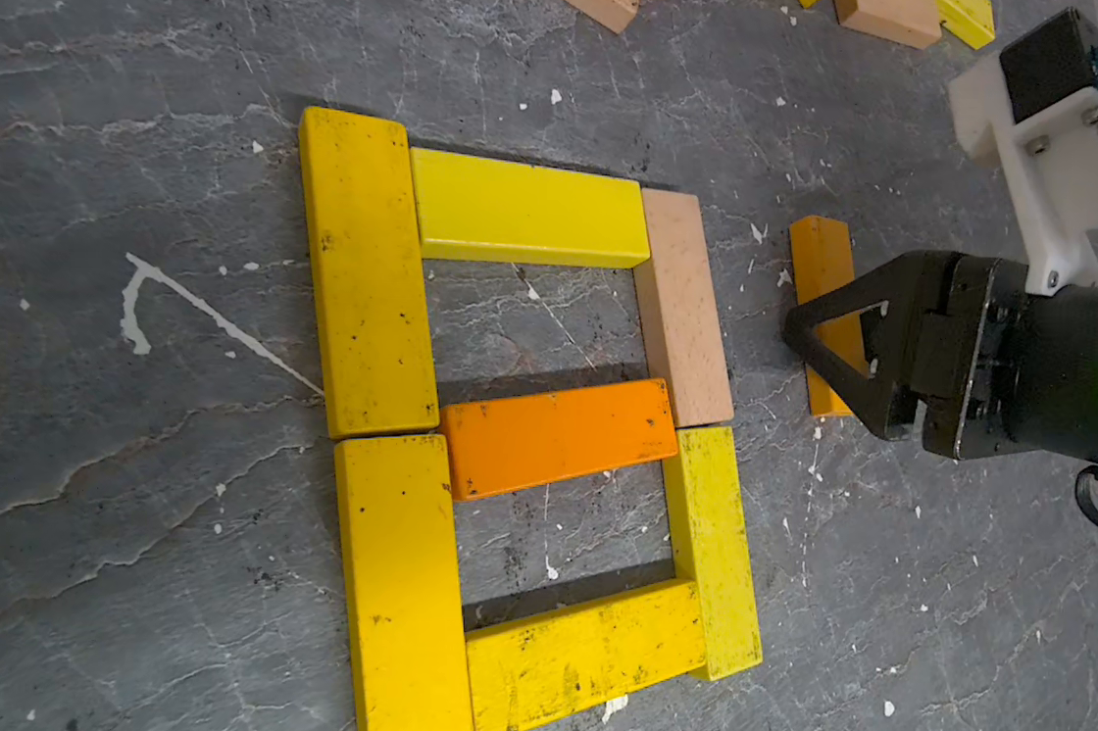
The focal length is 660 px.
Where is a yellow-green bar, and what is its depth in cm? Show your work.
Position in the image: (512, 213)
Edges: (527, 262), (532, 166)
Span in the image = sqrt((532 - 527)^2 + (262 - 166)^2) = 96 px
Real span ≈ 3.2 cm
Depth = focal length * real span / span in the image = 660 * 3.2 / 96 = 22.0 cm
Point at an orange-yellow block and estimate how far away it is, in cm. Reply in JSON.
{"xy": [820, 237], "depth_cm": 31.6}
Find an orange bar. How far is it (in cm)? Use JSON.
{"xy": [525, 441], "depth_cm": 21.3}
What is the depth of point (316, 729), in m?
0.180
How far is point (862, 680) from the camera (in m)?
0.310
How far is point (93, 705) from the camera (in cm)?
15.6
